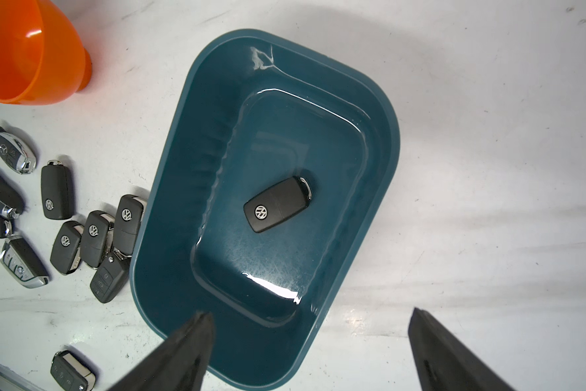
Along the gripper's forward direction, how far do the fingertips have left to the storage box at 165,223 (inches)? 4.4in in the pointing direction.
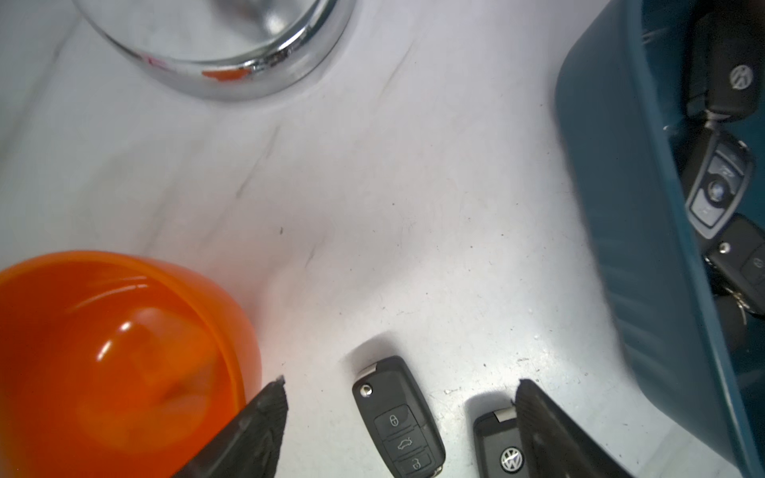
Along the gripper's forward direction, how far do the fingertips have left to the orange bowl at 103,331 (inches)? 1.4in in the pointing direction.
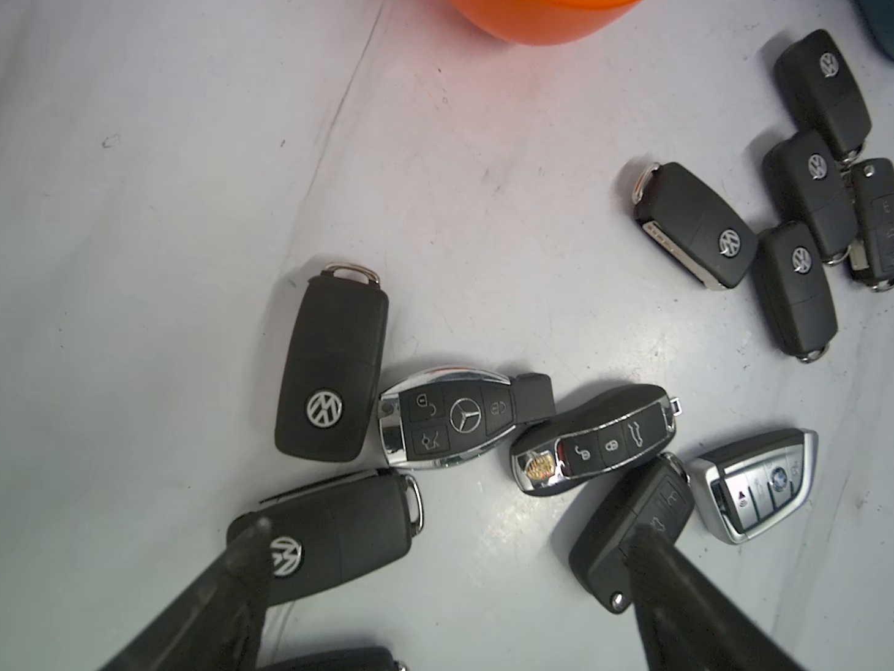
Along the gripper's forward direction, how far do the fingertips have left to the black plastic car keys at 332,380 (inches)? 2.4in in the pointing direction.
